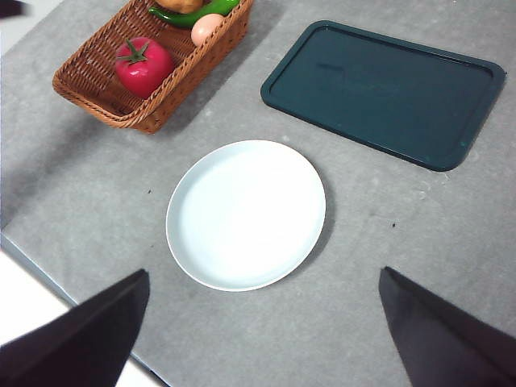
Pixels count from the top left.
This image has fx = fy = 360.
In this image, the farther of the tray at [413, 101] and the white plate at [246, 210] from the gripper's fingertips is the tray.
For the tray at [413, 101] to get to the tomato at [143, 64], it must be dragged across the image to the left.
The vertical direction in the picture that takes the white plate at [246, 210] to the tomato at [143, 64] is up.
